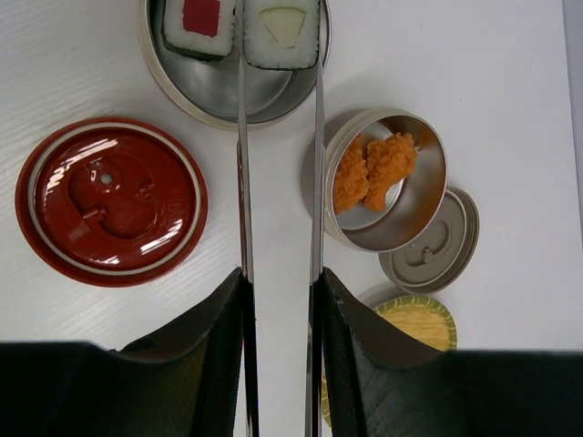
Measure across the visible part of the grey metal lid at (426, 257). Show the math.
Actual span ~ 11.5 cm
Endpoints: (398, 285), (477, 209)
Span in the image = sqrt((477 - 398)**2 + (285 - 209)**2) = 110 px
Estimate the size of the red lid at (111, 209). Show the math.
Actual span ~ 11.5 cm
Endpoints: (111, 117), (111, 285)
Span in the image = 285 - 117 = 168 px
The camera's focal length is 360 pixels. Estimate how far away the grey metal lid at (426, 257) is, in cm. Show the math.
Distance from the camera = focal length * actual span / span in the image = 360 * 11.5 / 110 = 37.6 cm
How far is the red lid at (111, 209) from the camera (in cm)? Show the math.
Distance from the camera = focal length * actual span / span in the image = 360 * 11.5 / 168 = 24.6 cm
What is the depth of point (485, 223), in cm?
40.6
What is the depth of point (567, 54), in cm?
38.5
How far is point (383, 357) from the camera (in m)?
0.061
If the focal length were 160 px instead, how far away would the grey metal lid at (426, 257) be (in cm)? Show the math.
Distance from the camera = focal length * actual span / span in the image = 160 * 11.5 / 110 = 16.7 cm
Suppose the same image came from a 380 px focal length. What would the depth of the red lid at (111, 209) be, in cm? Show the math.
Distance from the camera = focal length * actual span / span in the image = 380 * 11.5 / 168 = 26.0 cm
